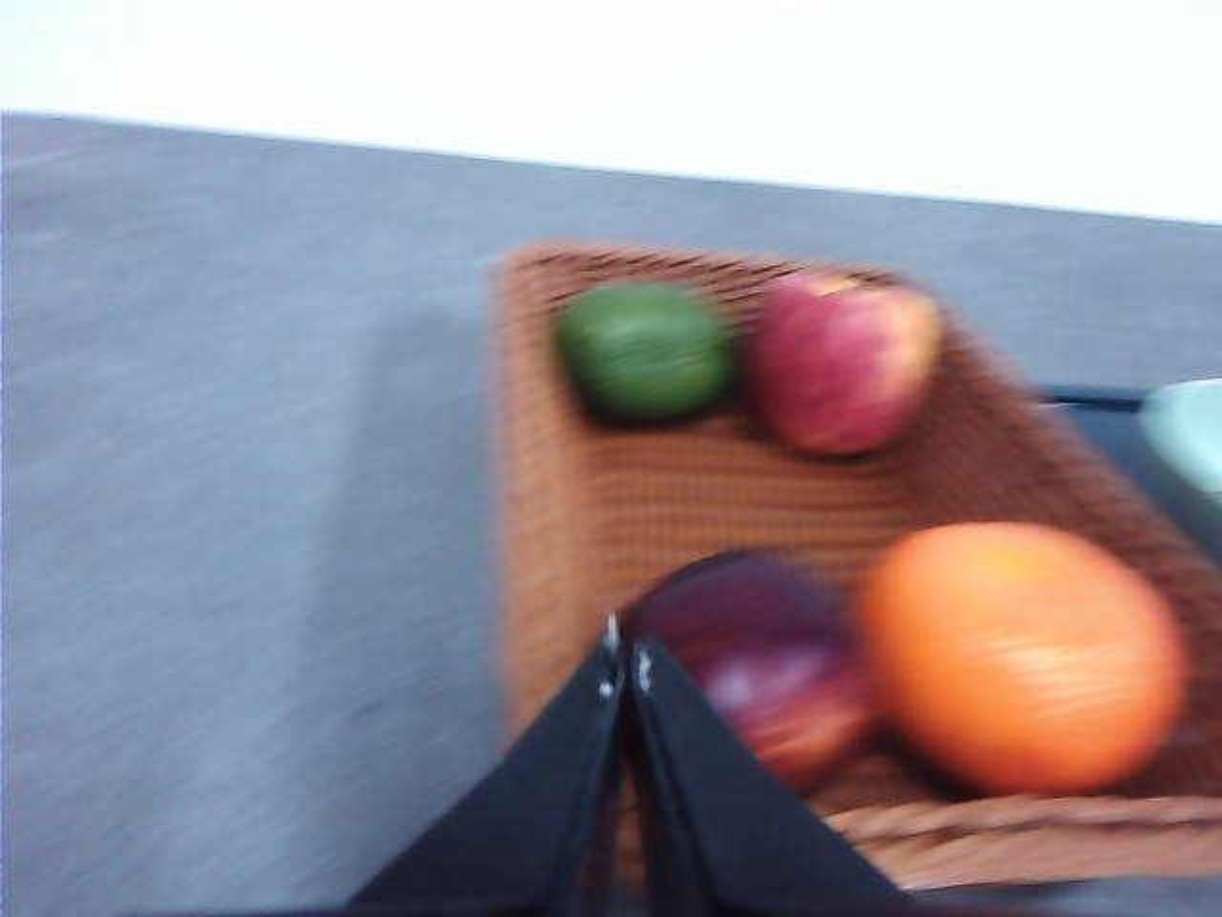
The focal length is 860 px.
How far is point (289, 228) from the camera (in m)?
0.505
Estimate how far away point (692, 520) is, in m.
0.323
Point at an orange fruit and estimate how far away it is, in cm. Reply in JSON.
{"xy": [1028, 654], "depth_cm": 20.8}
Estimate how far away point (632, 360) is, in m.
0.338
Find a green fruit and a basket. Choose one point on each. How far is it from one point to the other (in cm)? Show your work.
Green fruit: pixel (646, 348), depth ≈ 33.9 cm
Basket: pixel (604, 507), depth ≈ 32.0 cm
Offset in the image plane ≈ 6.3 cm
Depth offset = 33.9 − 32.0 = 1.9 cm
Straight-line distance = √(offset in the image plane² + depth offset²) = √(6.3² + 1.9²) = 6.6 cm
